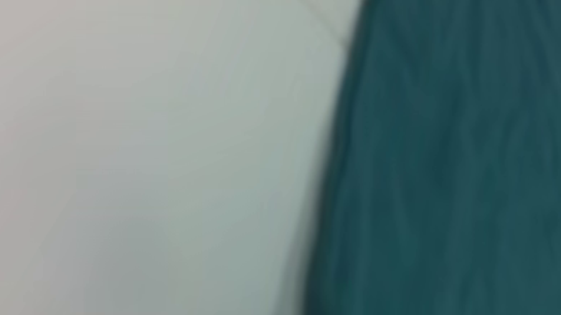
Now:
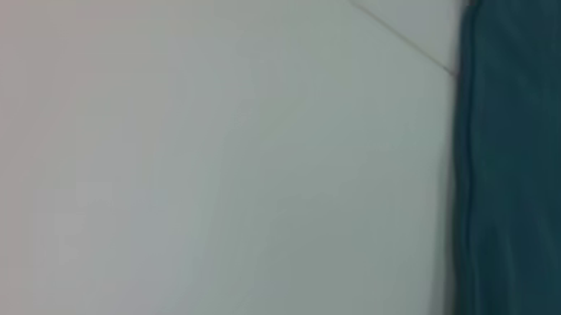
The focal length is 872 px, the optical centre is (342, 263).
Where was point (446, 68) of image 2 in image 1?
[342, 41]
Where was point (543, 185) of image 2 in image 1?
[403, 165]
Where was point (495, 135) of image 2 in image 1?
[373, 111]
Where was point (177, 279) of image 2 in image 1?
[79, 167]
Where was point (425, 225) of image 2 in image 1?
[299, 174]
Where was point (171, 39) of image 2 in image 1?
out of view
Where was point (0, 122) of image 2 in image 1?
out of view
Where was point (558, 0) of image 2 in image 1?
[448, 7]
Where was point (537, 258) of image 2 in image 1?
[386, 226]
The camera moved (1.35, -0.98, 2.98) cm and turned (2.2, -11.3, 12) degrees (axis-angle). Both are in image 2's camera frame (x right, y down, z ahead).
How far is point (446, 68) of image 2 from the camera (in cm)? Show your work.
In image 1: (342, 41)
Lens distortion: small
Corrected for the turn = (342, 41) rotated by (-2.2, 11.3, -12) degrees = (471, 60)
Shift in x = 471 - 446 = 25 px
Pixels from centre = 471 - 342 = 129 px
Depth = (focal length * move right - pixels from centre * move ahead) / shift = (872 * 1.35 - 129 * 2.98) / 25 = (1177.2 - 384.42) / 25 = 792.78 / 25 = 31.7 cm
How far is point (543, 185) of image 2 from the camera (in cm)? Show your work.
In image 1: (403, 165)
Lens distortion: small
Corrected for the turn = (403, 165) rotated by (-2.2, 11.3, -12) degrees = (560, 167)
Shift in y = 167 - 185 = -18 px
Pixels from centre = 167 - 263 = -96 px
Depth = (focal length * move down - pixels from centre * move ahead) / shift = (872 * (-0.98) - (-96) * 2.98) / (-18) = (-854.56 - (-286.08)) / (-18) = -568.48 / (-18) = 31.6 cm
